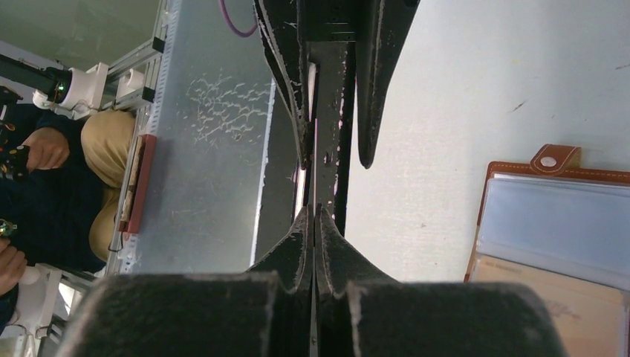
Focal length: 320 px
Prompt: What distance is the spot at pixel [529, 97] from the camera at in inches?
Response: 10.7 inches

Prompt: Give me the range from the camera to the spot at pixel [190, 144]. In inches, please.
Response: 22.6 inches

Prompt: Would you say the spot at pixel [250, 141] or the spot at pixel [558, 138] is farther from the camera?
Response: the spot at pixel [250, 141]

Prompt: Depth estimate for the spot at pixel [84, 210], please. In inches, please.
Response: 35.3 inches

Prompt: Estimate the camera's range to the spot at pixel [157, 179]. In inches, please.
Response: 24.4 inches

